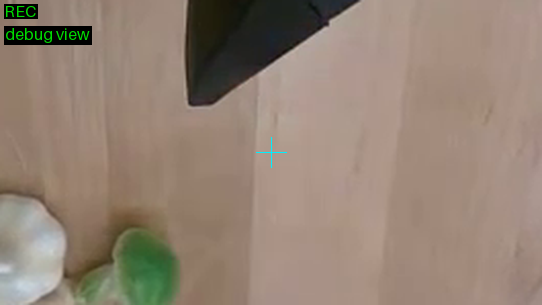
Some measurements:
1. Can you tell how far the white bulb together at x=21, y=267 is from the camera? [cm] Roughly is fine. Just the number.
18
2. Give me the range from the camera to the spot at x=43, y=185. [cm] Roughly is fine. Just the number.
20
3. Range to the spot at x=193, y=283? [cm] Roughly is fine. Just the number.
23
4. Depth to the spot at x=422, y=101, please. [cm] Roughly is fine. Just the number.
22
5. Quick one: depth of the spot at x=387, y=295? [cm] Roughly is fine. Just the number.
25
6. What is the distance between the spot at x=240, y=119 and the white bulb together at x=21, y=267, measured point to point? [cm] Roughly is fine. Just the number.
8
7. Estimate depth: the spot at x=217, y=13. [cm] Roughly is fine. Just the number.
8
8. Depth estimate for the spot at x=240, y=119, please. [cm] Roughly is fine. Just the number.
21
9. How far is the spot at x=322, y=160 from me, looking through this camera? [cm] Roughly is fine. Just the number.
22
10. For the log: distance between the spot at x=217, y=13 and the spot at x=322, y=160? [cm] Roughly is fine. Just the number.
15
